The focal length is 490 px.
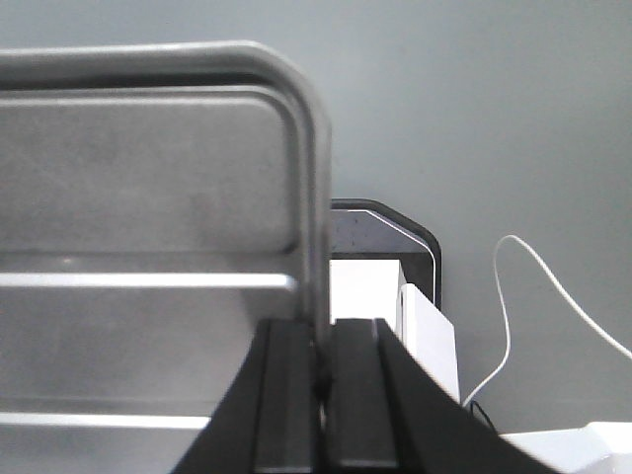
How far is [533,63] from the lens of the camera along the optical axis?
1057mm

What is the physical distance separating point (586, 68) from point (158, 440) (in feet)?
3.268

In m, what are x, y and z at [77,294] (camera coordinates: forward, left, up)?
(0.136, 0.066, -0.021)

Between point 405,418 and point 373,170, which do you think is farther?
point 373,170

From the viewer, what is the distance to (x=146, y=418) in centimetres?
15.1

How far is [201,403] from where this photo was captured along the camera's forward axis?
0.149 meters

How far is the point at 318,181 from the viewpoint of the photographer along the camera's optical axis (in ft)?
0.390

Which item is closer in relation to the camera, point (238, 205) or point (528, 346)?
point (238, 205)

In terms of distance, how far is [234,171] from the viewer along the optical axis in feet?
0.396

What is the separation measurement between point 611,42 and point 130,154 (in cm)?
104.2

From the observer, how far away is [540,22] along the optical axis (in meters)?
1.083

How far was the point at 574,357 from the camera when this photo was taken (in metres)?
1.192

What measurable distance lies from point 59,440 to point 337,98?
102.0cm

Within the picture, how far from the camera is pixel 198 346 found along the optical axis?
139 millimetres

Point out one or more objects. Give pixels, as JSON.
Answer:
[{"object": "loose white cable", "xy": [559, 286]}]

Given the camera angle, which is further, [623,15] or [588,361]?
[588,361]

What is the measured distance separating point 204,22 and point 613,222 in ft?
3.434

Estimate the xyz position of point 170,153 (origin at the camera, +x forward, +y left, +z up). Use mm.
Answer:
(120, 36, 17)
